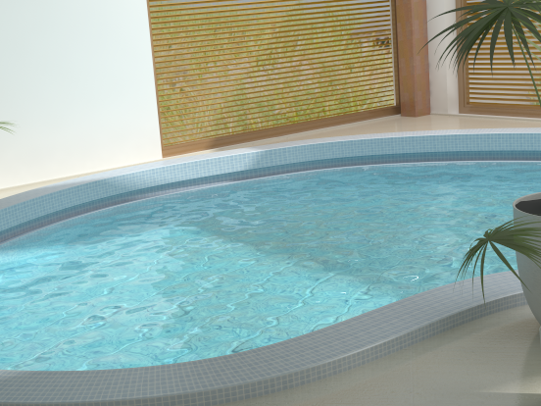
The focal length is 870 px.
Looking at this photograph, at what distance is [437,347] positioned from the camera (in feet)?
14.3

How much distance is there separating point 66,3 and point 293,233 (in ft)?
13.1

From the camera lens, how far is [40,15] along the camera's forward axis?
9.42m

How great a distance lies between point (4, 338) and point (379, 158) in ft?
20.0

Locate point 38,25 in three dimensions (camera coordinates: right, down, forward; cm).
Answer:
(-256, -196, 943)

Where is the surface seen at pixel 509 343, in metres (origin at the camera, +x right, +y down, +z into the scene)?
(1.16, 0.69, 4.36)

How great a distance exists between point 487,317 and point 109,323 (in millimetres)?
2471

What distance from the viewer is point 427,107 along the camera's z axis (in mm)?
12719

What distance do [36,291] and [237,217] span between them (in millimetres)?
2482

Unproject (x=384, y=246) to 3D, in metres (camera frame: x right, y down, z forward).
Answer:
(0.92, 0.35, 7.12)

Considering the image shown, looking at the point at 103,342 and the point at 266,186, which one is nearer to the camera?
the point at 103,342

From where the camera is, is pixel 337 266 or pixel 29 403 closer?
pixel 29 403

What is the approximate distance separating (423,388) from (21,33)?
272 inches

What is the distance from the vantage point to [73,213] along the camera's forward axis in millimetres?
9082

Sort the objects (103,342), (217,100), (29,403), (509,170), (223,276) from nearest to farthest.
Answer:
1. (29,403)
2. (103,342)
3. (223,276)
4. (509,170)
5. (217,100)

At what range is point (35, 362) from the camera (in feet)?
17.0

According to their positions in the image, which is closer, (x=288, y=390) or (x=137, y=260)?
(x=288, y=390)

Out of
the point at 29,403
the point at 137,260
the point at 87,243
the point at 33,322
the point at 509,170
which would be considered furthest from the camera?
the point at 509,170

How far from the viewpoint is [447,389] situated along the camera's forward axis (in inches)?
154

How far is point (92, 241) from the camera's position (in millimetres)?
7956

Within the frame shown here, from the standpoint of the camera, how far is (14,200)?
27.6 feet

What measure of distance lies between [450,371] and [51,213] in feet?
18.7

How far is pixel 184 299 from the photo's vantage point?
6151 mm
